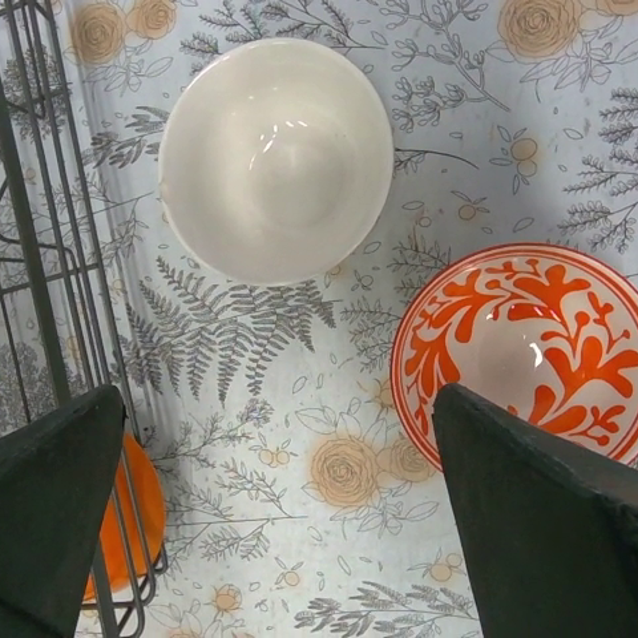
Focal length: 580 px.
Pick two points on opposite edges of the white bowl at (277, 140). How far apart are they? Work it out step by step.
Actual size ~ 11.5 cm
Opposite edges: (160, 162), (391, 162)
Size in the image = 391 - 160 = 231 px
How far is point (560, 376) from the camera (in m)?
0.29
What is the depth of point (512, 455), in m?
0.10
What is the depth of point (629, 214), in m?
0.29
